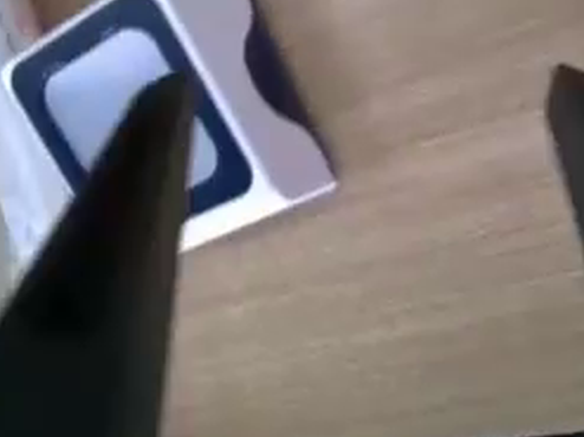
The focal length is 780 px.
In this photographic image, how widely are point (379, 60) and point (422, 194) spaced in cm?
5.7

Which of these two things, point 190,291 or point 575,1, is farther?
point 190,291

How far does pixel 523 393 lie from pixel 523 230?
6.8cm

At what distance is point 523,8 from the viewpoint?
0.917ft

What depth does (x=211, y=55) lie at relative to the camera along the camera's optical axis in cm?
29.3

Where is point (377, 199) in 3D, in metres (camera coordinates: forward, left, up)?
(0.324, -0.036, 0.008)

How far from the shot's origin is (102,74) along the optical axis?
29.9 cm

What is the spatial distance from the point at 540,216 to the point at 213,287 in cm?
15.4

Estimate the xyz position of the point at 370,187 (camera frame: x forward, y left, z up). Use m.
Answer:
(0.324, -0.033, 0.013)

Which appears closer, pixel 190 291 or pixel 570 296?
pixel 570 296

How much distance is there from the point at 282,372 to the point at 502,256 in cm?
11.8

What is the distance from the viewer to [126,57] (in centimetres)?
29.4

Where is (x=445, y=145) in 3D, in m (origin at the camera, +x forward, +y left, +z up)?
(0.305, -0.061, 0.029)

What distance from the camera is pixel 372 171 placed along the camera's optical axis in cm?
32.1

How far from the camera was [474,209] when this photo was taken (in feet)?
1.008

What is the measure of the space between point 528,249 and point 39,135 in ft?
0.647

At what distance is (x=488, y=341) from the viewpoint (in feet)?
1.047

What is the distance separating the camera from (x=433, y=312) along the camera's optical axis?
326 mm

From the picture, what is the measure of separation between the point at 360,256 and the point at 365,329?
1.29 inches

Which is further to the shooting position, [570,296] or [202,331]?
[202,331]

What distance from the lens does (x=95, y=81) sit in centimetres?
30.0
